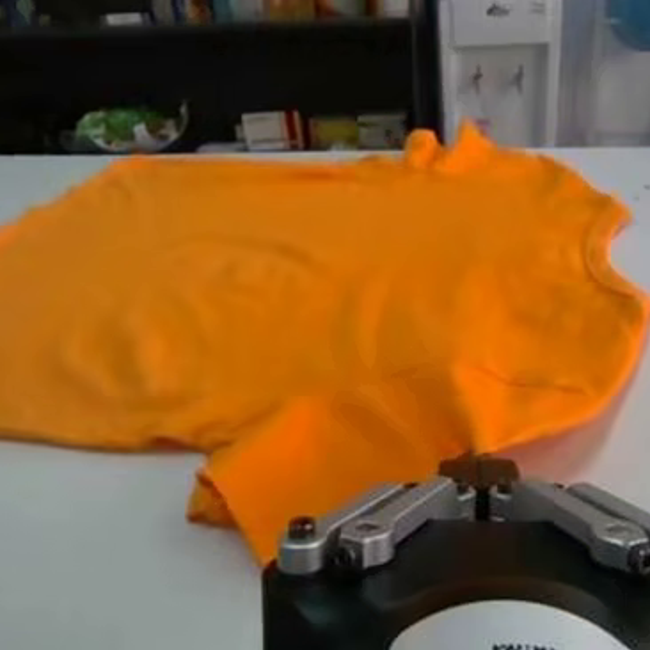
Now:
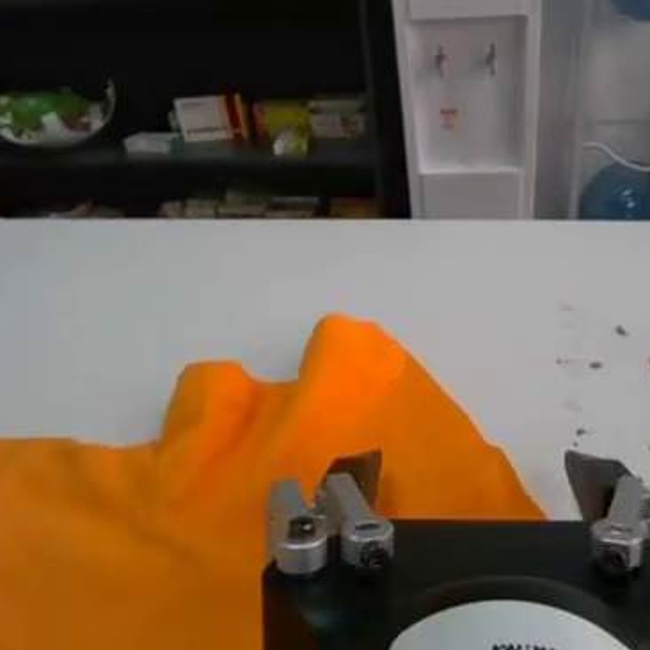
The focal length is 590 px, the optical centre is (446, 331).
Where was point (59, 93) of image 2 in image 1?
[141, 110]
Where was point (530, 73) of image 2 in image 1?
[551, 90]
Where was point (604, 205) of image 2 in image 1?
hidden
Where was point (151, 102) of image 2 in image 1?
[220, 118]
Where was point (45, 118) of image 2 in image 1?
[135, 127]
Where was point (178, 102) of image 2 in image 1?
[245, 116]
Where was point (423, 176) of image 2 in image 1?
hidden
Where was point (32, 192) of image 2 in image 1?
hidden
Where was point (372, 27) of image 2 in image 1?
[419, 53]
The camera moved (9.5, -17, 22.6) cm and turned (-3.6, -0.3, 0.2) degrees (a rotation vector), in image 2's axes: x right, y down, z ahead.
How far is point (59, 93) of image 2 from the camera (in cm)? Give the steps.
In image 1: (141, 110)
Lens distortion: small
Without the rotation = (141, 110) rotated by (3.6, 0.3, -0.2) degrees = (136, 68)
Parallax in x = 136 - 59 = 77 px
Pixels from centre = 136 - 446 = -310 px
Depth = (focal length * move right - pixels from centre * move ahead) / parallax = (590 * 9.5 - (-310) * 22.6) / 77 = (5605 - (-7006)) / 77 = 12611 / 77 = 163.8 cm
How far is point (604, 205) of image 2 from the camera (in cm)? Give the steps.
In image 1: hidden, so can't triangulate
Depth by eye: about 148.8 cm
